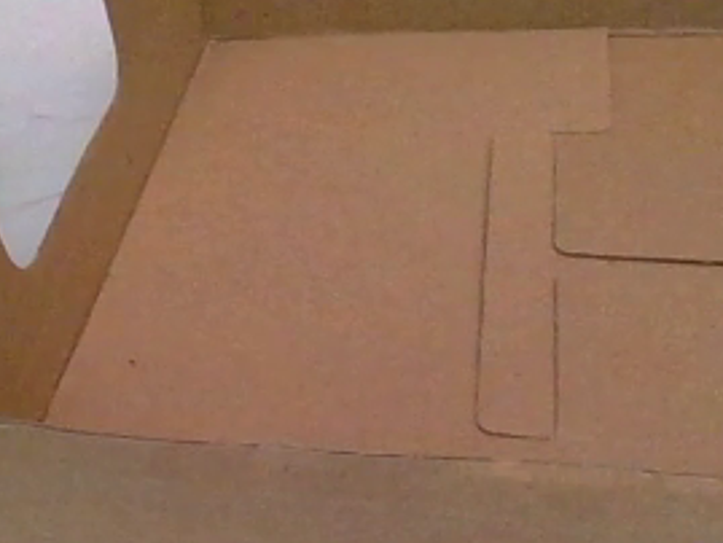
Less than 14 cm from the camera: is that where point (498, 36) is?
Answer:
nope
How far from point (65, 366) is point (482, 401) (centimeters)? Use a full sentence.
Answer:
As the crow flies, point (482, 401) to point (65, 366) is 8.8 cm.
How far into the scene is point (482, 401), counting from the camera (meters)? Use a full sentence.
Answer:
In camera coordinates, point (482, 401) has a depth of 0.211 m.
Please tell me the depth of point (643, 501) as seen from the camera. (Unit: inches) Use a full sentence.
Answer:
The distance between the lens and point (643, 501) is 5.0 in.
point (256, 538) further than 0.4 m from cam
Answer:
nope
